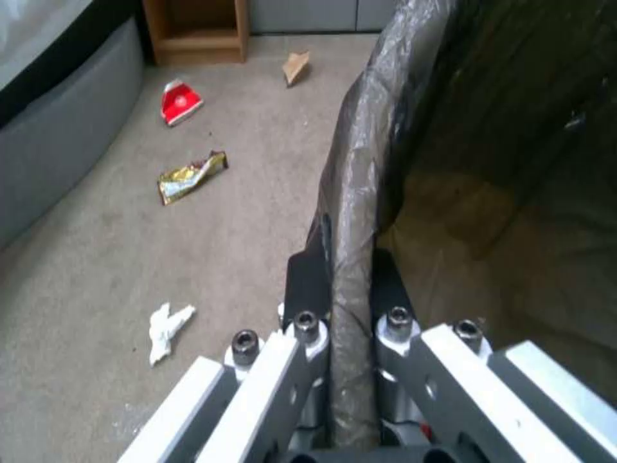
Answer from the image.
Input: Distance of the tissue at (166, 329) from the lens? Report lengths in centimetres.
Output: around 58.9 centimetres
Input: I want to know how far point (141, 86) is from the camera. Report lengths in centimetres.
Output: around 127.2 centimetres
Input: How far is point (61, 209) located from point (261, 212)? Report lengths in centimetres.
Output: around 52.3 centimetres
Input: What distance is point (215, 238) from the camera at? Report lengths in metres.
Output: around 0.758 metres
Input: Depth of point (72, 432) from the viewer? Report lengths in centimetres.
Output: around 48.5 centimetres
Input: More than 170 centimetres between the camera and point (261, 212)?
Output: no
